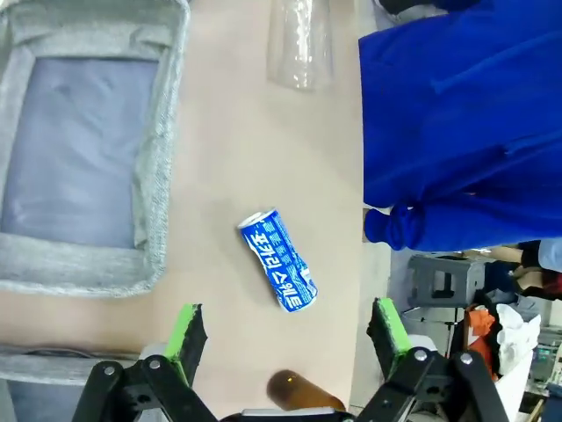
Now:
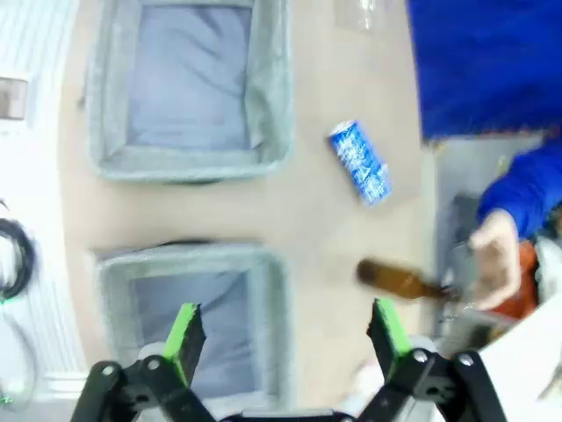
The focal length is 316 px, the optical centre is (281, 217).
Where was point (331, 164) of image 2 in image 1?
[243, 261]
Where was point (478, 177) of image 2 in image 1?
hidden
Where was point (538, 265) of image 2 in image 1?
[500, 328]
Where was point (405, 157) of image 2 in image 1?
[341, 247]
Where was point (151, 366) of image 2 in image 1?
on the gripper
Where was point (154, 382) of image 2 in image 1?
on the gripper
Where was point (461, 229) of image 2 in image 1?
[417, 293]
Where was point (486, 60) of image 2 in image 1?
[449, 127]
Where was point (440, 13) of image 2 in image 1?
[398, 70]
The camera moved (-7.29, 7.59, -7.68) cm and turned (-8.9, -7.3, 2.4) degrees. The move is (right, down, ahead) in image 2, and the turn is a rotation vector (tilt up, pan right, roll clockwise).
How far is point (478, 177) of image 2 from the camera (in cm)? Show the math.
In image 1: hidden, so can't triangulate
Depth ≈ 188.5 cm
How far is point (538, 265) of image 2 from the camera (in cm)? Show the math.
In image 1: (500, 328)
Lens distortion: too large to triangulate
Depth ≈ 124.2 cm
